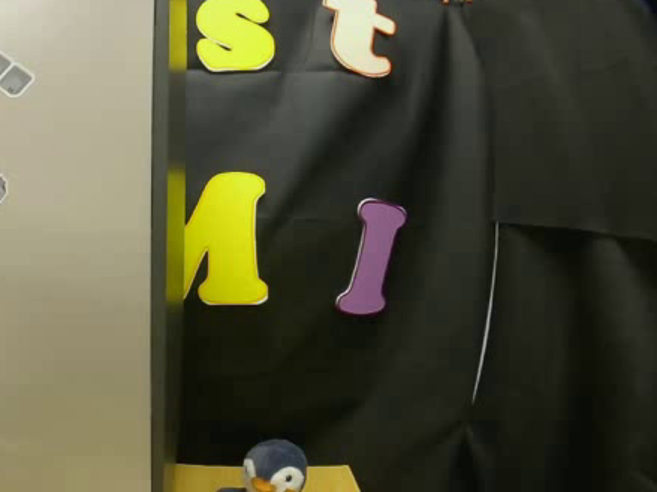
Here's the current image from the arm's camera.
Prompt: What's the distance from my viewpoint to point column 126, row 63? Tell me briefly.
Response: Depth: 339 mm.

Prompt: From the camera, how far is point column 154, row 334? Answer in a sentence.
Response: I'd estimate 358 mm.

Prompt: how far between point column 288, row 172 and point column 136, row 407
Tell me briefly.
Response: 629 mm or so.

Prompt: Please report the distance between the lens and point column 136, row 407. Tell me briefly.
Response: Approximately 354 mm.

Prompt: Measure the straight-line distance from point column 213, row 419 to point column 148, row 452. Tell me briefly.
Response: 549 mm

